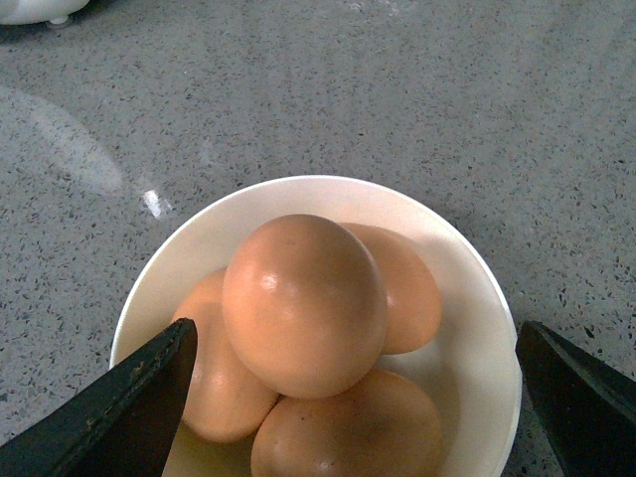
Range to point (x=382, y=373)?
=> 12.0 centimeters.
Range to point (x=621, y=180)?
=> 20.0 centimeters.
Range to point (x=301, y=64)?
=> 25.6 centimeters.
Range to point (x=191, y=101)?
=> 24.0 centimeters.
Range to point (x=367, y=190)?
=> 13.9 centimeters.
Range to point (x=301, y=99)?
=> 23.8 centimeters.
